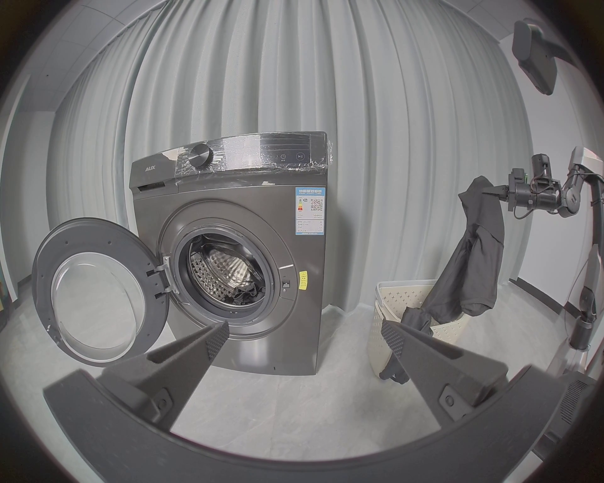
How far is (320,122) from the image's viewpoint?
2.154ft

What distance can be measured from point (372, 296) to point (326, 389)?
0.633 meters

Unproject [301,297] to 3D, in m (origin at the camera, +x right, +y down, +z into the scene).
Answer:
(0.000, 0.157, 0.438)

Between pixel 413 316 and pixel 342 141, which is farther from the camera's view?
pixel 342 141

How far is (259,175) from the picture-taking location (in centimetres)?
34.6

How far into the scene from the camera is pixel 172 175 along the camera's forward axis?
1.104ft

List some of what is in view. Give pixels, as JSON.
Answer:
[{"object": "drum", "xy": [227, 270]}]

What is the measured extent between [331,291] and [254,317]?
618 mm

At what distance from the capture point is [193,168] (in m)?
0.334

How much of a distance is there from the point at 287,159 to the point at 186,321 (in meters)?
0.628

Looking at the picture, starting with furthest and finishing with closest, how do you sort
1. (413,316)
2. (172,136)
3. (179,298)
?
(172,136), (179,298), (413,316)

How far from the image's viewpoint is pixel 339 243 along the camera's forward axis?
2.960 ft

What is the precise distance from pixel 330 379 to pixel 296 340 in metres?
0.291

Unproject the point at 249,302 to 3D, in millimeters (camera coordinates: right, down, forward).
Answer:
(-197, 232, 583)

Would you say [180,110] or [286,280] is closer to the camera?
[286,280]

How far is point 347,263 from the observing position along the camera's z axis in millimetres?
889

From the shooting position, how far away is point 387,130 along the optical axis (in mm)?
693

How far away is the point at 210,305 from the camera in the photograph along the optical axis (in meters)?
0.511
